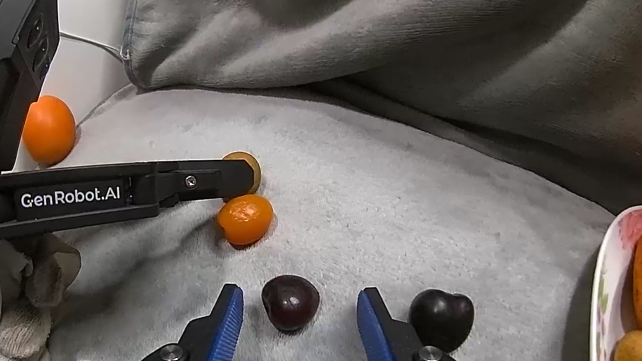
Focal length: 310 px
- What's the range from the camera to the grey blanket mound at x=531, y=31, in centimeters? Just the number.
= 10.6
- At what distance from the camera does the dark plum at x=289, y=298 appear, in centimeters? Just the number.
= 12.2
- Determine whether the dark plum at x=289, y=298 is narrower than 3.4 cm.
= Yes
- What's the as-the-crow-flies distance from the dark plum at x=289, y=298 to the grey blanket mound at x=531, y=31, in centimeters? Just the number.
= 18.1
